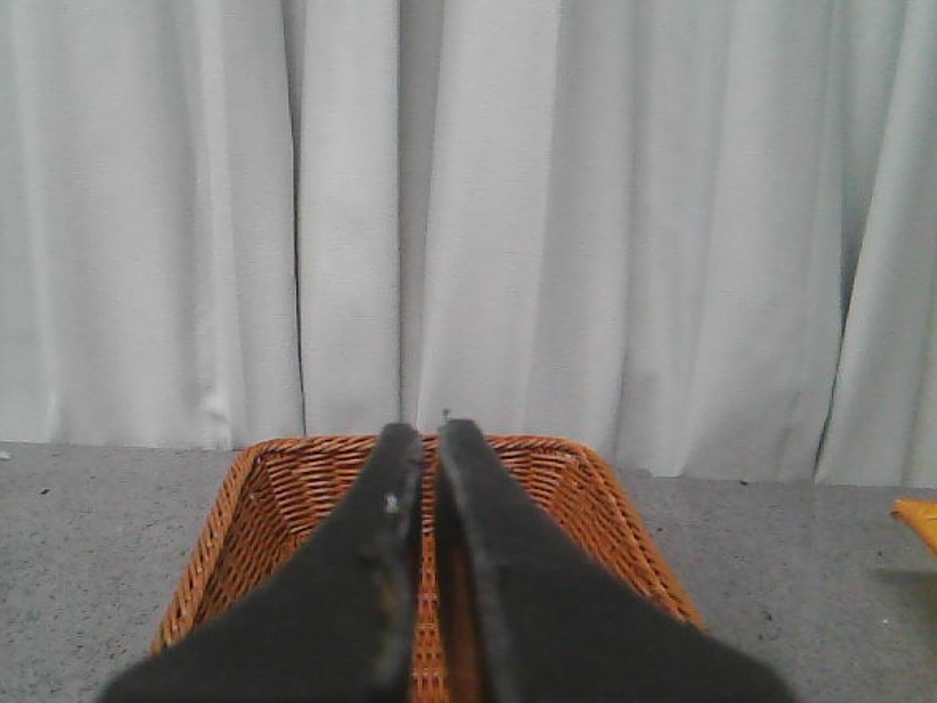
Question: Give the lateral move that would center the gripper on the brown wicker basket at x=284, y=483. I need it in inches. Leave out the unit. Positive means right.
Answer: -3.6

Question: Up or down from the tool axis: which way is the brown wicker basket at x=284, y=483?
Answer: down

